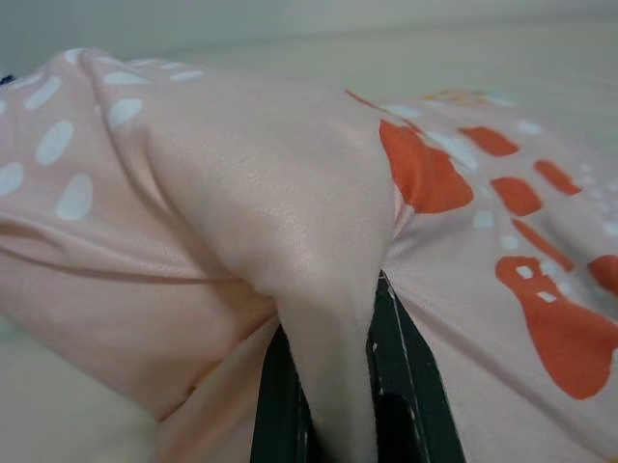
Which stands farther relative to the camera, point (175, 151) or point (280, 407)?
point (175, 151)

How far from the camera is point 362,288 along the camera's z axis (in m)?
0.07

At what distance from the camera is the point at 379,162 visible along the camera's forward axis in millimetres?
96

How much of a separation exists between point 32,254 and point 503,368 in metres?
0.14

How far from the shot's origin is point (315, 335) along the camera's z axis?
0.217ft

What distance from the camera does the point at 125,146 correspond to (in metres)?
0.11

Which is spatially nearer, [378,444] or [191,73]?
[378,444]

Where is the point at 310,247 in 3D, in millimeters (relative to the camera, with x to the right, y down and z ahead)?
(-1, 3, 66)

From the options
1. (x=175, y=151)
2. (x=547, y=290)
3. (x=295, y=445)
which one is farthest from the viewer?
(x=547, y=290)

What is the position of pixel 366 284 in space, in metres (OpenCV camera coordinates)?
(0.009, 0.009, 0.070)

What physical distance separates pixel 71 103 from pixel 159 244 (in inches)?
2.76

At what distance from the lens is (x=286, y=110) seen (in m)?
0.12

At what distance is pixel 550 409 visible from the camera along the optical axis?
4.28 inches

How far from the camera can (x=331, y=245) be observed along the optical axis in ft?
0.22

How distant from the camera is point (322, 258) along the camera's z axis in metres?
0.07

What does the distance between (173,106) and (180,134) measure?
20 millimetres

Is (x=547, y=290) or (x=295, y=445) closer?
(x=295, y=445)

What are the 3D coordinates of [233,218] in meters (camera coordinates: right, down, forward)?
(-0.016, -0.003, 0.076)

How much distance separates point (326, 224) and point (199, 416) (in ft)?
0.23

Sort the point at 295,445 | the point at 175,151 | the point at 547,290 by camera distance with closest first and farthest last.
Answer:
the point at 295,445 → the point at 175,151 → the point at 547,290

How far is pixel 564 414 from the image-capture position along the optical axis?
4.26 inches

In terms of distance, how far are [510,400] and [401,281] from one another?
4.4 centimetres

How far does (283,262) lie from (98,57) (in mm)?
132
